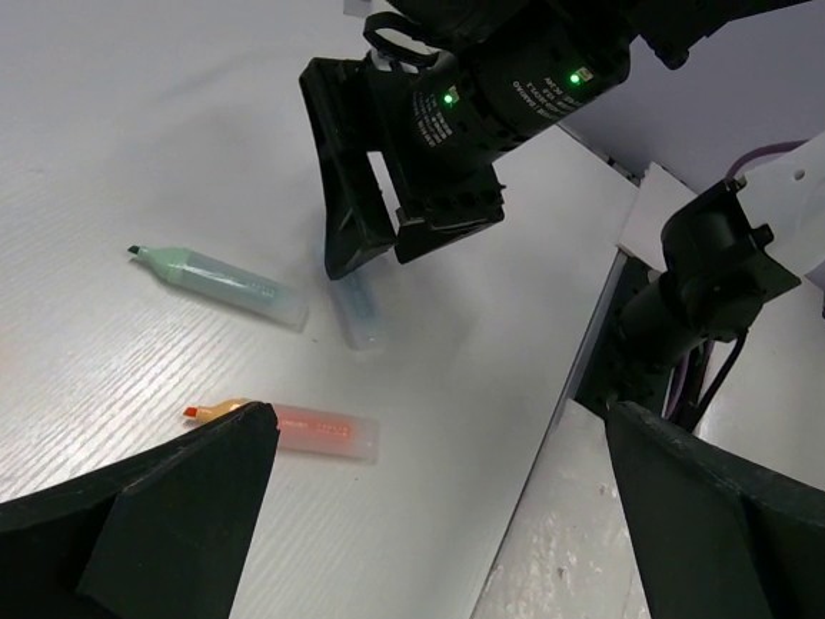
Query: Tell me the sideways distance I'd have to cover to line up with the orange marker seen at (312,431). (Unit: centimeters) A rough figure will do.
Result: Centering the tool tip on the orange marker seen at (312,431) calls for a sideways translation of 8 cm to the left.
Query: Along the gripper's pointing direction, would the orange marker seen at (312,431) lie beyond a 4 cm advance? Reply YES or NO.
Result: YES
